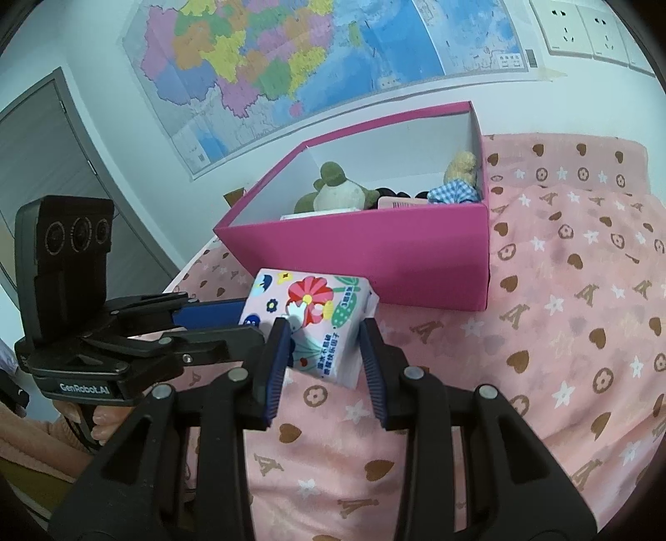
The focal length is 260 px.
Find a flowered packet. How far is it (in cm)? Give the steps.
Location: (324, 308)
Edges: (294, 368), (319, 274)
Apparent span = √((319 − 294)² + (368 − 274)²) = 97 px
True span ≈ 4.7 cm
Distance = focal length × true span / apparent span = 260 × 4.7 / 97 = 12.6 cm
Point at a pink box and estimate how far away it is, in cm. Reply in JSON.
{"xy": [426, 254], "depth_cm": 16.1}
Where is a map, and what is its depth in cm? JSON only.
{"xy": [227, 74], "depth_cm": 39.4}
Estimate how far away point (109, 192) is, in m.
0.919
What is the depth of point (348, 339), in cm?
10.9
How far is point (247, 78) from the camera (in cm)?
39.1
